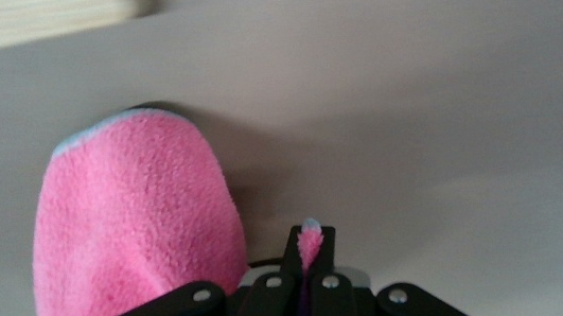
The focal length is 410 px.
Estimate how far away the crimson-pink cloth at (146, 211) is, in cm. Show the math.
True span ≈ 7.7 cm
Edges: (34, 244), (226, 188)
Span in pixels = √((226 - 34)² + (244 - 188)²) = 200 px
Distance = focal length · true span / span in pixels = 410 · 7.7 / 200 = 15.8 cm
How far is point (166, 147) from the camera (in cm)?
16.0
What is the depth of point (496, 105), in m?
0.188
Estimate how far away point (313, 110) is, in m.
0.183
